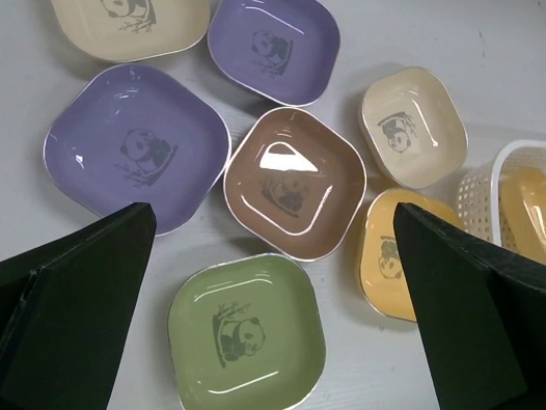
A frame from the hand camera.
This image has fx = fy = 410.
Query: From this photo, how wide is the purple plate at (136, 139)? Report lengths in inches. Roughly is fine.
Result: 6 inches wide.
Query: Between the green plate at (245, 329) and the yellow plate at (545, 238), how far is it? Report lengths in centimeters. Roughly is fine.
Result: The distance is about 45 centimeters.
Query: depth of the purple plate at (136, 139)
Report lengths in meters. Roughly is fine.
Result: Its depth is about 0.40 meters.
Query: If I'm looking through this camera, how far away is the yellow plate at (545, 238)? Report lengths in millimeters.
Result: It's about 575 millimeters away.
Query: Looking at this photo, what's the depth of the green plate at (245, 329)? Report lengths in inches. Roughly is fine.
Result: Maybe 16 inches.
